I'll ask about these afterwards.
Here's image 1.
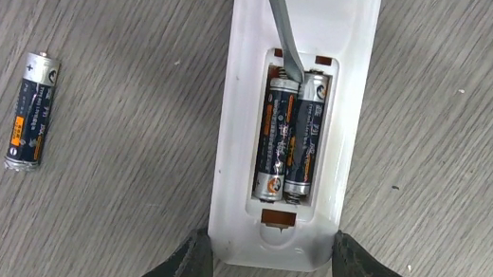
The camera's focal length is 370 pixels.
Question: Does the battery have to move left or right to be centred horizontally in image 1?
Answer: right

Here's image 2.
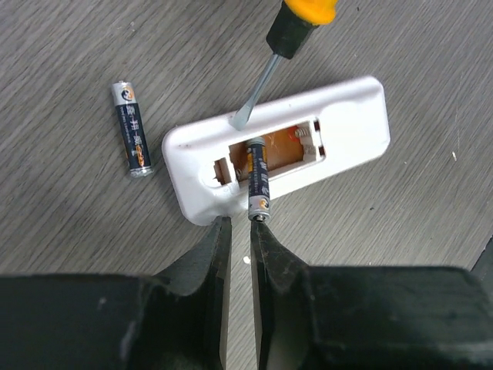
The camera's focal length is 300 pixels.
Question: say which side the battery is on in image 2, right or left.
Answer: left

